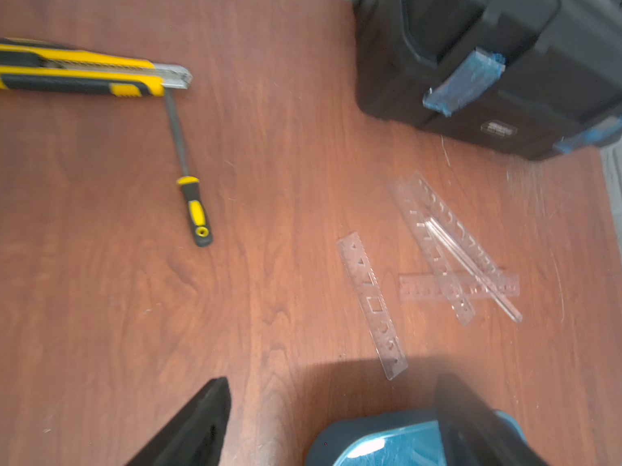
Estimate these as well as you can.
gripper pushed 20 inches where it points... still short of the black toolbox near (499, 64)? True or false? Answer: False.
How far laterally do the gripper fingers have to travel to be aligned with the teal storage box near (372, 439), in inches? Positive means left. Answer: -1.2
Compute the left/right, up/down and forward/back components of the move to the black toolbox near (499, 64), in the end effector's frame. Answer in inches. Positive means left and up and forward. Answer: -6.6, +4.0, +10.0
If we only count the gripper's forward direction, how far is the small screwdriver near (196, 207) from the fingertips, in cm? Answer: 16.4
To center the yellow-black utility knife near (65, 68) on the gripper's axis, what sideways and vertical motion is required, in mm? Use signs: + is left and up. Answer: +227, +97
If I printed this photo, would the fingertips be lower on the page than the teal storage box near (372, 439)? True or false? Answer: False.
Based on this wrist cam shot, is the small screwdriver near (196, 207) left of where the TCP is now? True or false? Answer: True.
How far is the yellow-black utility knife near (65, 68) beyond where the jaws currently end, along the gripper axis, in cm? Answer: 19.9
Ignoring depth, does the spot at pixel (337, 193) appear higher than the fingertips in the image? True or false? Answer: True.
